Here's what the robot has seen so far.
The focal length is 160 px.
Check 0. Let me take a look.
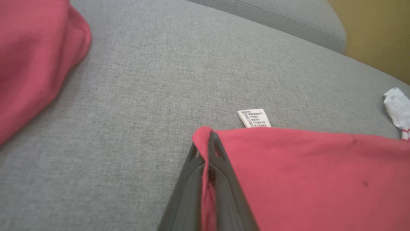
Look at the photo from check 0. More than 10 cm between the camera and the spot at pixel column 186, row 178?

No.

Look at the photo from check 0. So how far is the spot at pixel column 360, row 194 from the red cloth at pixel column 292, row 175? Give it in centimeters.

Approximately 6.8 cm.

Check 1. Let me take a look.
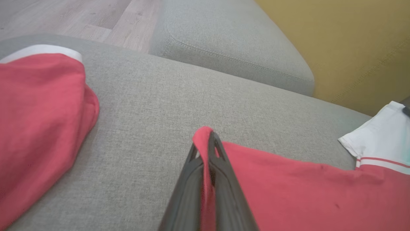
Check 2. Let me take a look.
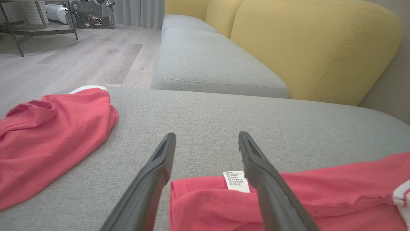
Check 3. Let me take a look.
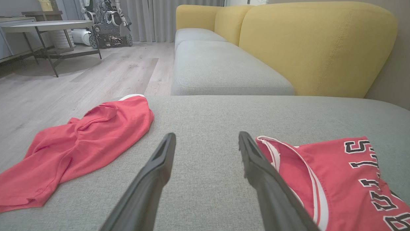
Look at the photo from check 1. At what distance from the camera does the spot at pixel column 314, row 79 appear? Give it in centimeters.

Approximately 57.4 cm.

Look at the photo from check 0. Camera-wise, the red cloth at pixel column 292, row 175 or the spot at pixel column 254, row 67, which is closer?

The red cloth at pixel column 292, row 175.

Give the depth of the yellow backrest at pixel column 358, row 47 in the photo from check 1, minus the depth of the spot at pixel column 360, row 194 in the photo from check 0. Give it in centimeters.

37.2 cm.

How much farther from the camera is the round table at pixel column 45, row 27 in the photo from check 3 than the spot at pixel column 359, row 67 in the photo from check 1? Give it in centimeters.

92.1 cm.

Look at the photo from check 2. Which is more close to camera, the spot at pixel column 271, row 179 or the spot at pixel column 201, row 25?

The spot at pixel column 271, row 179.

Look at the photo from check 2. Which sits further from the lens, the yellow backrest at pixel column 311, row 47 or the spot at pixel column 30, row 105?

The yellow backrest at pixel column 311, row 47.

